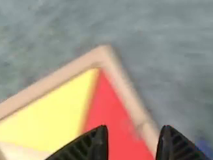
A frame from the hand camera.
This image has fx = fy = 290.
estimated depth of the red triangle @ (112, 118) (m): 0.224
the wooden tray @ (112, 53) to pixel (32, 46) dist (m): 0.062
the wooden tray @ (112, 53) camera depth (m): 0.232
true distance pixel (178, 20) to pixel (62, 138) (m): 0.130
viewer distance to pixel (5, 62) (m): 0.235
